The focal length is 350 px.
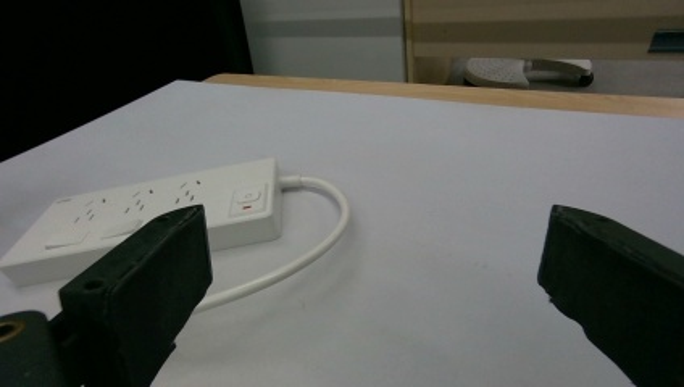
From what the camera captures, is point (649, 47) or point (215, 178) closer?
point (215, 178)

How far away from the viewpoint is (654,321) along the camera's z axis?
0.203 ft

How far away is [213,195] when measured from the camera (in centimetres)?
29.1

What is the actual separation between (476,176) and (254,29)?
165.0 cm

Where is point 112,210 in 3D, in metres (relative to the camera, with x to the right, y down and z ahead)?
(-0.196, 0.015, 0.297)

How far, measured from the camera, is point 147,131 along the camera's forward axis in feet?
1.613

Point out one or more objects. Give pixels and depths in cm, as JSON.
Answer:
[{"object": "strip", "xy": [220, 202], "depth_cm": 28.2}]

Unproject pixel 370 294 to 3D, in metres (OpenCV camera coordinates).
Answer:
(0.018, 0.064, 0.221)

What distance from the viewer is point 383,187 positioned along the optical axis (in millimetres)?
307

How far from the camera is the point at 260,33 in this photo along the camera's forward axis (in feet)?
5.438

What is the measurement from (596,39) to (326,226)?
1396 mm

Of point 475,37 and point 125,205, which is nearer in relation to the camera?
point 125,205

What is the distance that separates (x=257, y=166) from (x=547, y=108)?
1.105 ft

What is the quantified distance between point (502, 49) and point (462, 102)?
3.557ft

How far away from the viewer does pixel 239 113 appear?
0.491m

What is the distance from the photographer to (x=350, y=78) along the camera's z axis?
162.3cm

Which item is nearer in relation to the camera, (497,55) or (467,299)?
(467,299)

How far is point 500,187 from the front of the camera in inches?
11.14
